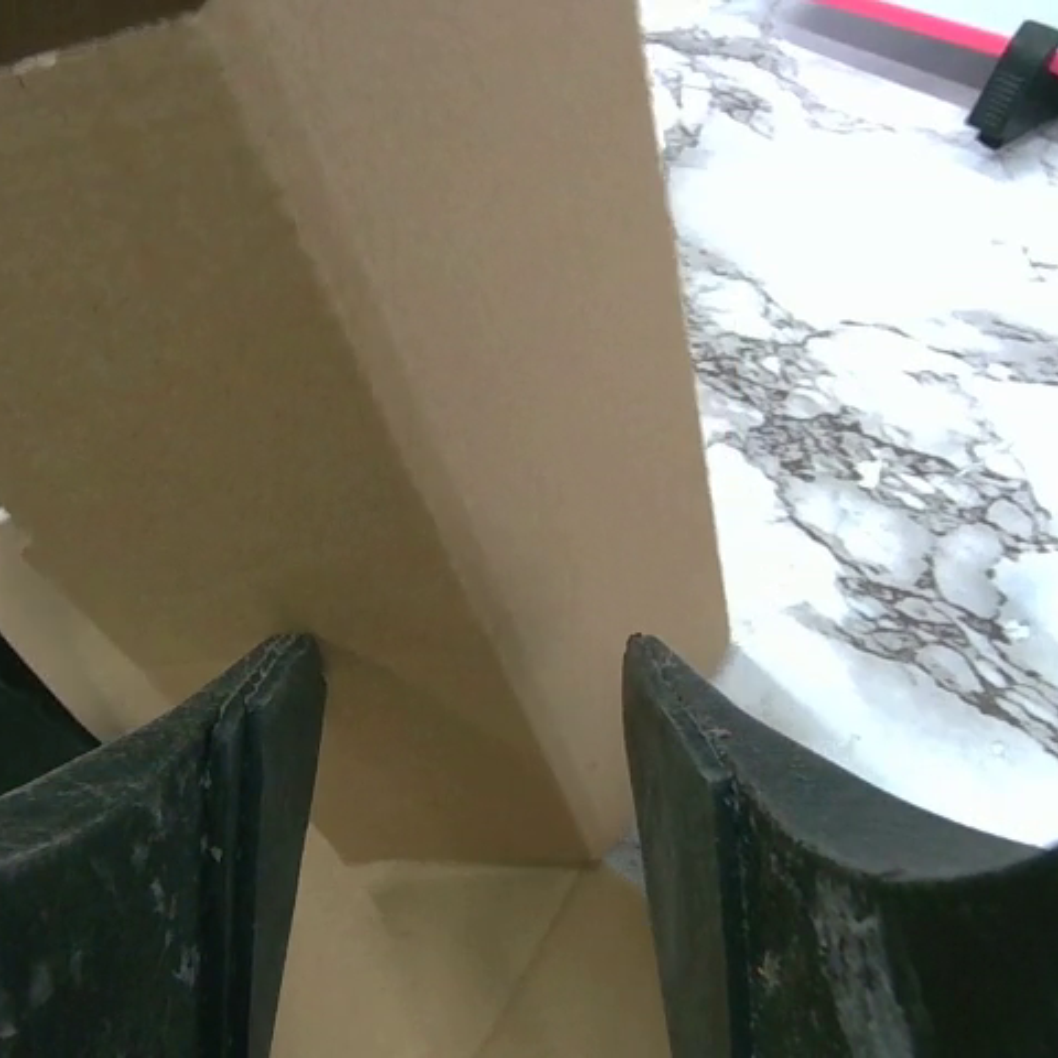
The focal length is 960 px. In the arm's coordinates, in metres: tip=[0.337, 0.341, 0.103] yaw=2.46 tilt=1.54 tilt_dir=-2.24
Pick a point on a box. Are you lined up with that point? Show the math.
Box: pixel (225, 252)
Spot straight below the gripper: (468, 656)
Gap right in the picture ≈ 0.001 m
Gap up in the picture ≈ -0.001 m
Picture right, in the arm's axes = (cos(yaw), sin(yaw)) = (cos(2.46), sin(2.46)) = (-0.777, 0.630)
Picture up, in the arm's axes = (-sin(yaw), cos(yaw)) = (-0.630, -0.777)
Move = gap right * picture right + gap up * picture up = 0.001 * (-0.777, 0.630) + (-0.001) * (-0.630, -0.777) = (0.000, 0.001) m
Target = tip + move = (0.337, 0.341) + (0.000, 0.001) = (0.337, 0.342) m
Distance to move = sqrt(0.000^2 + 0.001^2) = 0.001 m
Lined up (within 0.02 m)? 0.001 < 0.02, so yes
